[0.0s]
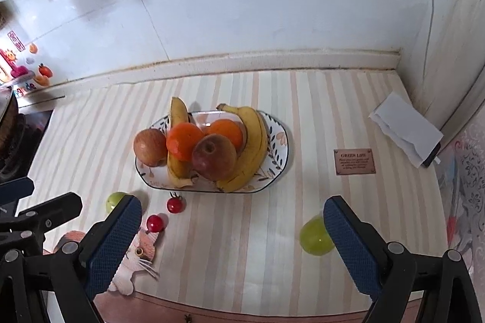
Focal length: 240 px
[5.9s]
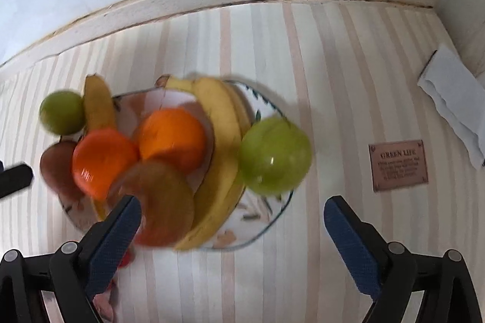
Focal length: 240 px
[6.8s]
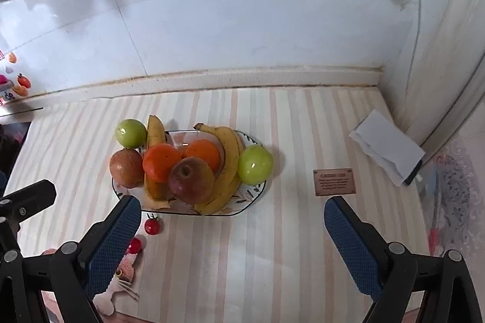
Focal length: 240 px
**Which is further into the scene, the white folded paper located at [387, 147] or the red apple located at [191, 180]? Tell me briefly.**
the white folded paper

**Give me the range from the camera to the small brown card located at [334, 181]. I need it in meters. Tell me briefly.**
The camera is 0.38m from the small brown card located at [334, 181].

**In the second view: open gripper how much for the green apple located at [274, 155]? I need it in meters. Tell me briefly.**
Approximately 0.05m.

